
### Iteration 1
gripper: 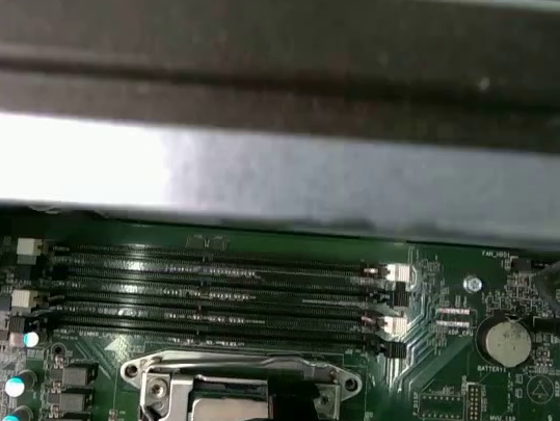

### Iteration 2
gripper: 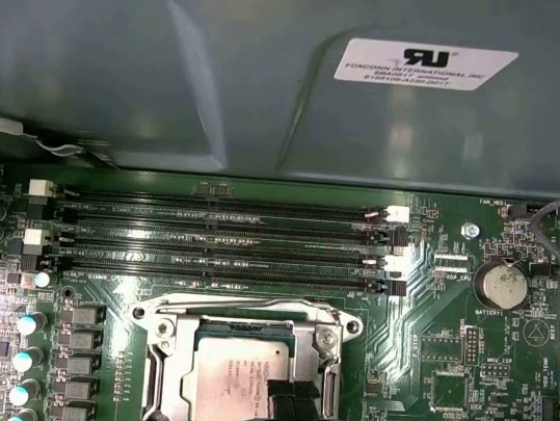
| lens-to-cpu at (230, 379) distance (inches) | 6.6 |
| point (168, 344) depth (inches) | 6.8 |
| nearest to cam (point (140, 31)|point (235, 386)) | point (140, 31) |
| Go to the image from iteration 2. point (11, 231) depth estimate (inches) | 6.9 |
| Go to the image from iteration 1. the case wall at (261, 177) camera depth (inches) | 1.3 |
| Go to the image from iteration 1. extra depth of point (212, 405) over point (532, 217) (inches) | 5.1 |
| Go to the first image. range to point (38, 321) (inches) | 6.1 |
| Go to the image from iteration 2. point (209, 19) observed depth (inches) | 2.7 |
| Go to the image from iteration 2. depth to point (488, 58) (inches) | 3.0 |
